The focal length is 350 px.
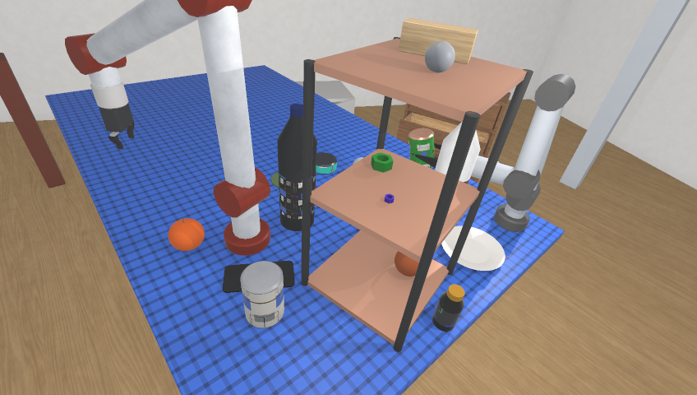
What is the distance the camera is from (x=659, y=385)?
1.468 meters

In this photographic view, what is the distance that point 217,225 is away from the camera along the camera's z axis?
0.867m

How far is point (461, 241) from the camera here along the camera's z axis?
74.0cm

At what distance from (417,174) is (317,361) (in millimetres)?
393

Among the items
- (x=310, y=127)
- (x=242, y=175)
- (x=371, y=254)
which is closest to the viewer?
(x=310, y=127)

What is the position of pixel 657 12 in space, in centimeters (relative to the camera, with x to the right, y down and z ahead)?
(179.0, -106.7, 200.7)

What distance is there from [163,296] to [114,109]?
492mm

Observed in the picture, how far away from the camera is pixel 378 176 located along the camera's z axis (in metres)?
0.673

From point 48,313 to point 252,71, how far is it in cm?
143.0

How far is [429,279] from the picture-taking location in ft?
2.533

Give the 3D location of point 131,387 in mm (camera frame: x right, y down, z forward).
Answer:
(-802, 699, 1279)

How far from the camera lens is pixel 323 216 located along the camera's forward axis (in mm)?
929

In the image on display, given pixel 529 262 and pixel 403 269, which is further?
pixel 529 262

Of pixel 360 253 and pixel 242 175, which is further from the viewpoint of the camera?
pixel 360 253

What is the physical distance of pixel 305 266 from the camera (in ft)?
2.311

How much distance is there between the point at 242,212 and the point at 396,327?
384 mm

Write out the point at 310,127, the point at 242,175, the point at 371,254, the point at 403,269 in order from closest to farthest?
the point at 310,127 < the point at 242,175 < the point at 403,269 < the point at 371,254

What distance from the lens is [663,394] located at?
143.8cm

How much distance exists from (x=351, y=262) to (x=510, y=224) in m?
0.461

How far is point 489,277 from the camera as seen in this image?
80.8 centimetres

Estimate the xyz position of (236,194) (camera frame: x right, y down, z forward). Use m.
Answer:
(-0.224, -0.006, 0.691)

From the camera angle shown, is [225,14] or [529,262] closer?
[225,14]

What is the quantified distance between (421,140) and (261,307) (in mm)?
644
